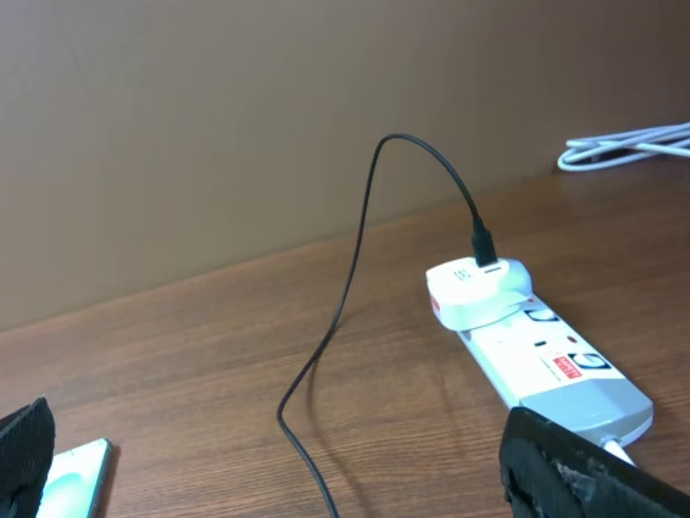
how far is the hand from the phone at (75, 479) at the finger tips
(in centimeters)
33.8 centimeters
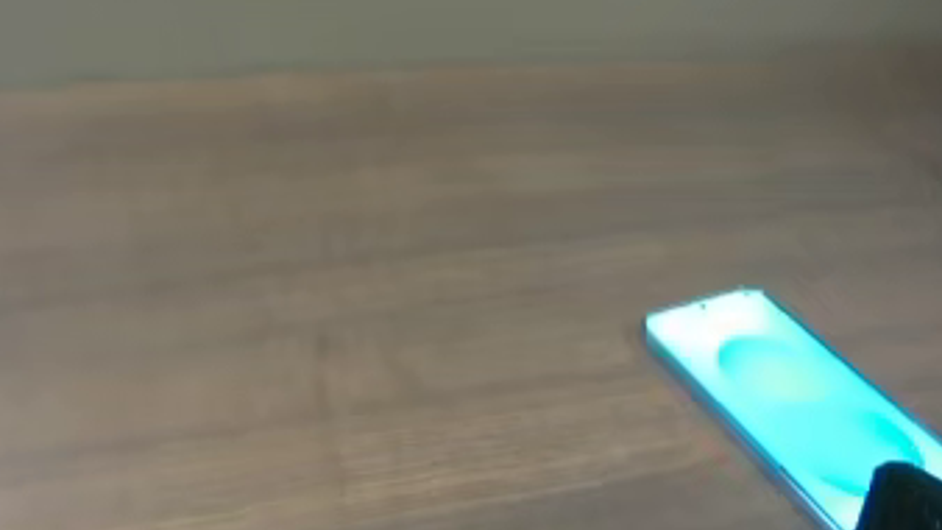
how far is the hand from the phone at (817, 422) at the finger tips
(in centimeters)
30.8 centimeters
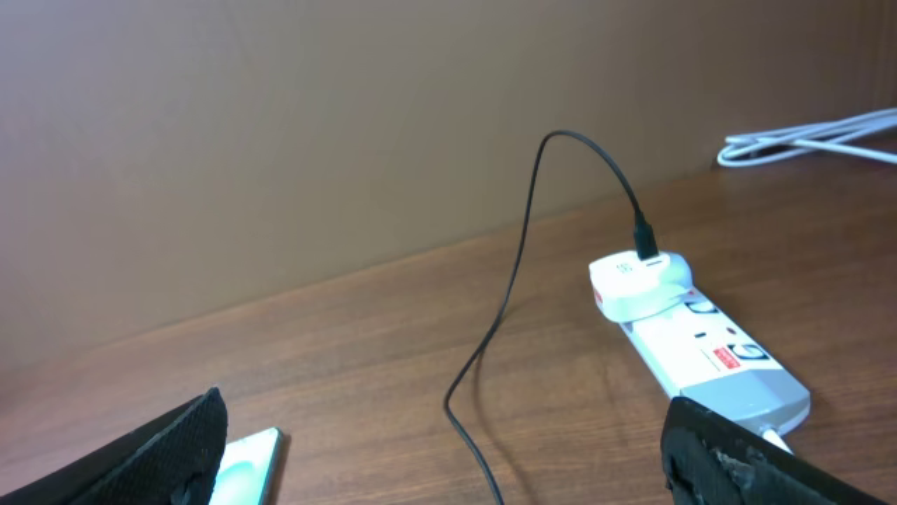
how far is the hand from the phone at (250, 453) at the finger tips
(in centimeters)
34.8 centimeters
